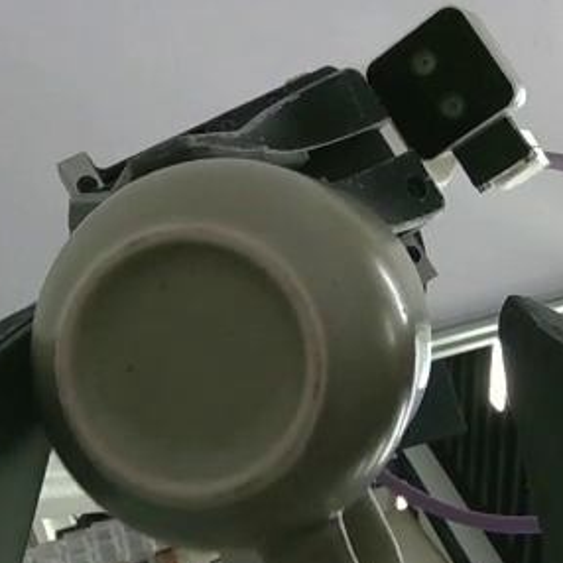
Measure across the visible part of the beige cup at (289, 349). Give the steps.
Physical size ≈ 5.5 cm
Endpoints: (158, 536), (380, 223)
Size in pixels = sqrt((380 - 158)^2 + (536 - 223)^2) = 384 px
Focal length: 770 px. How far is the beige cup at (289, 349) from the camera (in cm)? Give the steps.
Distance = focal length * physical size / size in pixels = 770 * 5.5 / 384 = 11.0 cm
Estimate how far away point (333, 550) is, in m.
0.108
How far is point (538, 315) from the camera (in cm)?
12.8
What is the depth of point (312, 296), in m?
0.101
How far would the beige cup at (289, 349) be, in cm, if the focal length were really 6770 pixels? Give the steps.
Distance = focal length * physical size / size in pixels = 6770 * 5.5 / 384 = 97.0 cm
